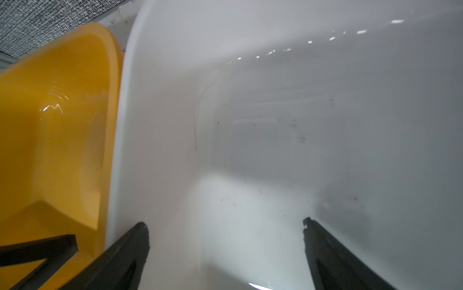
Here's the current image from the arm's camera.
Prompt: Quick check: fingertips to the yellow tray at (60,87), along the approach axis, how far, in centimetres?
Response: 16.8

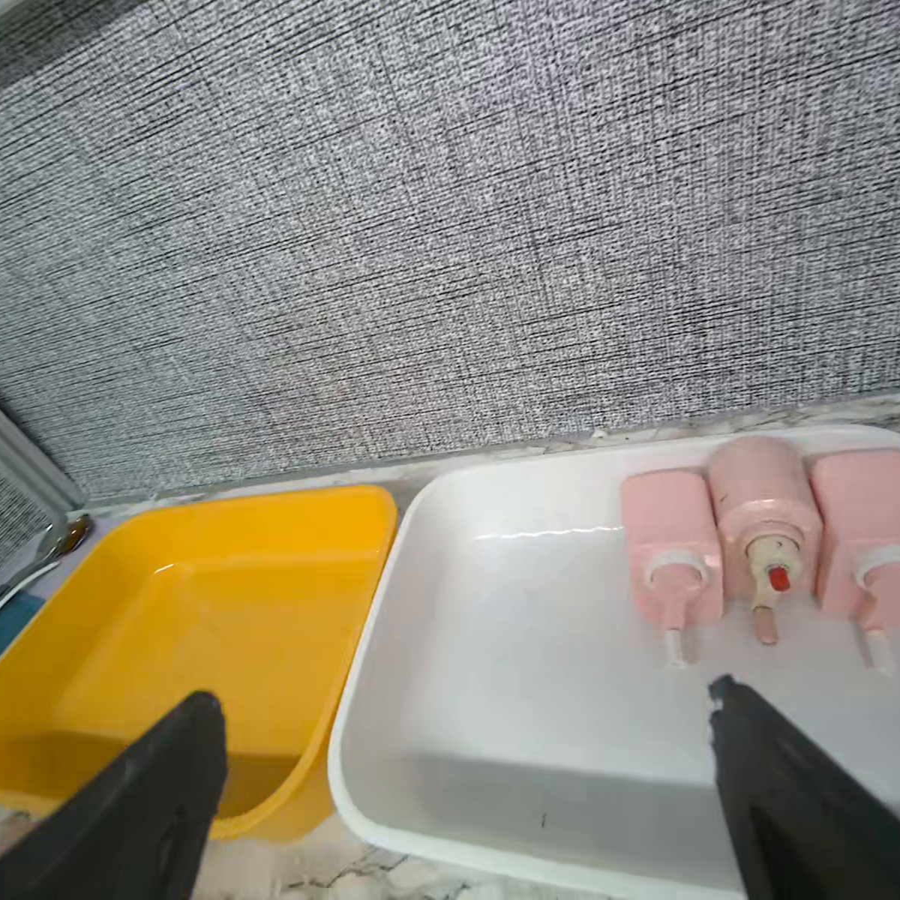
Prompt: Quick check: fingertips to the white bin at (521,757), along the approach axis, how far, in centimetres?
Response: 14.3

